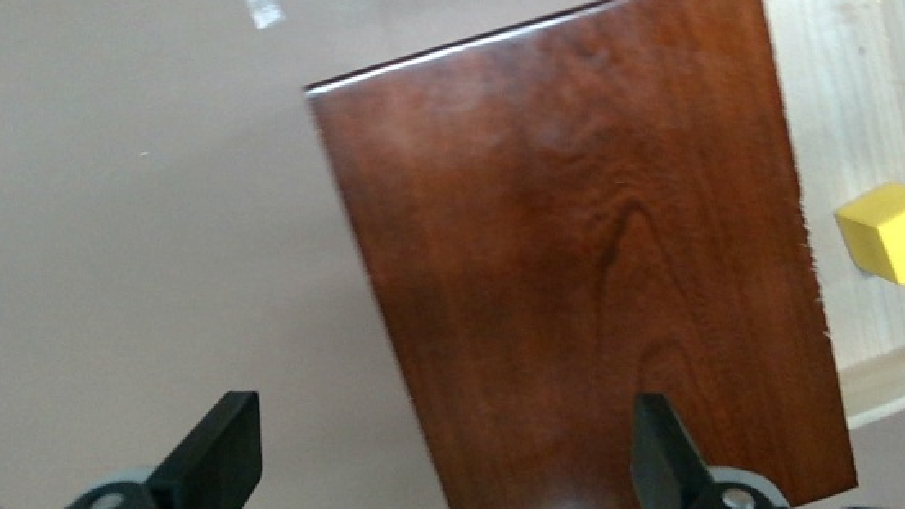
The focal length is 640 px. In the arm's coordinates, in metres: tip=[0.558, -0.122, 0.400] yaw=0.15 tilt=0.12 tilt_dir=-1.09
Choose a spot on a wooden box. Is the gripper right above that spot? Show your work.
Wooden box: pixel (583, 259)
Spot straight below the gripper: (455, 210)
Gap right in the image ≈ 0.073 m
Gap up in the image ≈ -0.032 m
Image right, in the arm's axes = (cos(yaw), sin(yaw)) = (cos(0.15), sin(0.15)) = (0.989, 0.149)
Image up, in the arm's axes = (-sin(yaw), cos(yaw)) = (-0.149, 0.989)
Move = gap right * image right + gap up * image up = 0.073 * (0.989, 0.149) + (-0.032) * (-0.149, 0.989) = (0.077, -0.021) m
New position = tip + move = (0.558, -0.122) + (0.077, -0.021) = (0.635, -0.143) m
Length of the move = sqrt(0.077^2 + (-0.021)^2) = 0.080 m
Lined up (within 0.02 m)? 0.080 >= 0.02, so no
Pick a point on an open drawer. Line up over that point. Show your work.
Open drawer: pixel (892, 180)
Spot straight below the gripper: (455, 210)
Gap right in the image ≈ 0.323 m
Gap up in the image ≈ -0.015 m, after correcting for the viewing angle (in raw pixels, the point is above the landing spot)
Image right, in the arm's axes = (cos(yaw), sin(yaw)) = (cos(0.15), sin(0.15)) = (0.989, 0.149)
Image up, in the arm's axes = (-sin(yaw), cos(yaw)) = (-0.149, 0.989)
Move = gap right * image right + gap up * image up = 0.323 * (0.989, 0.149) + (-0.015) * (-0.149, 0.989) = (0.322, 0.033) m
New position = tip + move = (0.558, -0.122) + (0.322, 0.033) = (0.880, -0.089) m
Length of the move = sqrt(0.322^2 + 0.033^2) = 0.324 m
Lined up before moving (within 0.02 m)? 0.324 >= 0.02, so no
